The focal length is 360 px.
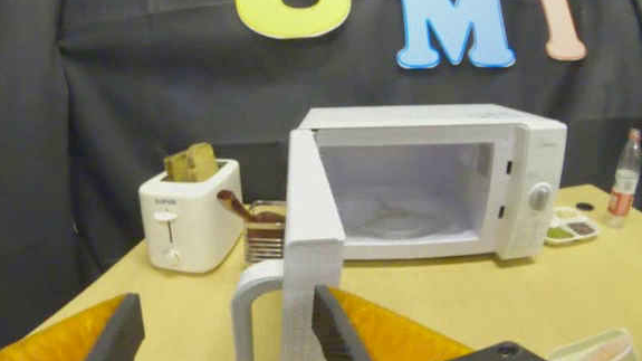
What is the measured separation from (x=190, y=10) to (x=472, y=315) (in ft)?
3.187

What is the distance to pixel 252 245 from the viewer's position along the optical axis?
609mm

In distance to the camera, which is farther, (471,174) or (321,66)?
(321,66)

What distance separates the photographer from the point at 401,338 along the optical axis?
0.112 meters

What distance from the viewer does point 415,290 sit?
543 millimetres

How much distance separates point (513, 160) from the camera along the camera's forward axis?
0.539 m

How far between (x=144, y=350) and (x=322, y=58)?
0.804 m

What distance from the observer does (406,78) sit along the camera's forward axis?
0.895 metres

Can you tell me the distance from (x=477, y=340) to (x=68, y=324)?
477 millimetres

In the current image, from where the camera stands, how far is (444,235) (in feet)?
2.007

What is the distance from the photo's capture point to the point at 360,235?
0.622 m

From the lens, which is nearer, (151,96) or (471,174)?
(471,174)

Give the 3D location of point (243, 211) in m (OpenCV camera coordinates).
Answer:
(-0.119, 0.057, 0.553)

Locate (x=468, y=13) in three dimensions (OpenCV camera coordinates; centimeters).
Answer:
(45.4, -49.7, 85.4)

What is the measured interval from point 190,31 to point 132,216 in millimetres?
623

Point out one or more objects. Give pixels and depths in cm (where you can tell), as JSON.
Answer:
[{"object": "door handle", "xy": [250, 331]}, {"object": "microwave", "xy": [469, 174], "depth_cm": 65.4}]

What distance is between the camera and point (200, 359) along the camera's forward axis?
38.0 centimetres

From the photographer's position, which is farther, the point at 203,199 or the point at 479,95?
the point at 479,95
